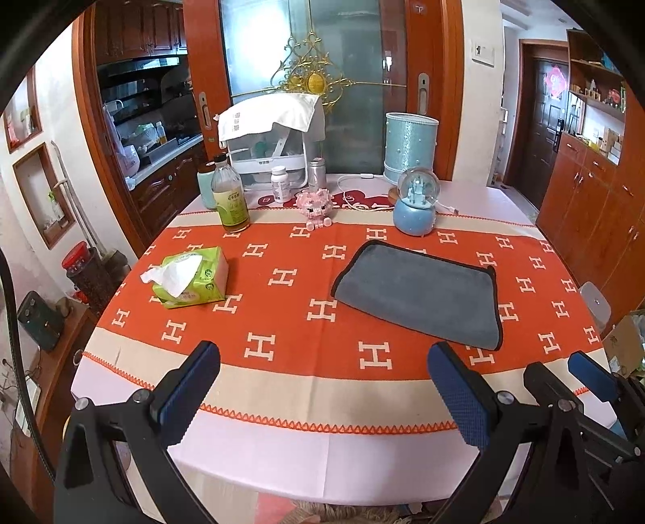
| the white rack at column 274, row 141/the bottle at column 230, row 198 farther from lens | the white rack |
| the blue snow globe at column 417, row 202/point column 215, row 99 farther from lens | point column 215, row 99 |
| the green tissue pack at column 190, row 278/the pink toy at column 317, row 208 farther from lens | the pink toy |
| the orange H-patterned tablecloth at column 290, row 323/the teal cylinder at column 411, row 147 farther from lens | the teal cylinder |
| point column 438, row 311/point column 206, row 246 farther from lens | point column 206, row 246 |
